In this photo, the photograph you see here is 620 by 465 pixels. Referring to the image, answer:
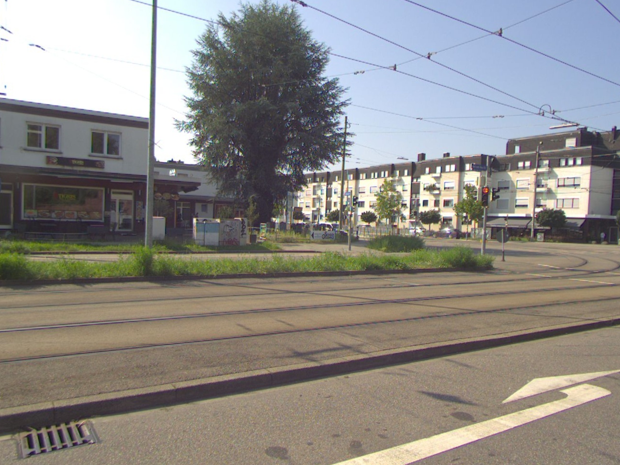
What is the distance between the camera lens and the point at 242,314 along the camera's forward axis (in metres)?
7.33

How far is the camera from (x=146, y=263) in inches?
425

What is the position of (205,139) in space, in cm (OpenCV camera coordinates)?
(-900, -767, 3978)

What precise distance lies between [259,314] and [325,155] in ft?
111

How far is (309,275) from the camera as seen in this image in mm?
12675

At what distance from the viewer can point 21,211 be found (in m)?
25.4

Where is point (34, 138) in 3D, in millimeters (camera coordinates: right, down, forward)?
(-18238, -5976, 29730)

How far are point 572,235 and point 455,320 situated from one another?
69.0 m

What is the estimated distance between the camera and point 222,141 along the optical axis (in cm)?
3721

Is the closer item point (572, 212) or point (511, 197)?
point (572, 212)

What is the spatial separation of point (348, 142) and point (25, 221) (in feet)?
89.6

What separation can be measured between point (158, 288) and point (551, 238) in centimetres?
6495

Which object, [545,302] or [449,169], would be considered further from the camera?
[449,169]

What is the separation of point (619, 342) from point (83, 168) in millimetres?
25554

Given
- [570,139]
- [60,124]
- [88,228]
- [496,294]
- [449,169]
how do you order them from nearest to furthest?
[496,294] → [88,228] → [60,124] → [570,139] → [449,169]

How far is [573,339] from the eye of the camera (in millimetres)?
7147

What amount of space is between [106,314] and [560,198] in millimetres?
73523

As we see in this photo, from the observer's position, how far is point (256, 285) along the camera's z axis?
10592 mm

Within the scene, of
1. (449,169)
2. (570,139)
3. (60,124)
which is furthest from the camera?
(449,169)

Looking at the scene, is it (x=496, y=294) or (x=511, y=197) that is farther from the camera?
(x=511, y=197)

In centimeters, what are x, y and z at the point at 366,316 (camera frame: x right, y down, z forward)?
(89, 131, 779)

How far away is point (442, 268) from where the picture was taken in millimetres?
16476

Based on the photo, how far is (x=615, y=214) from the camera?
64.2 metres
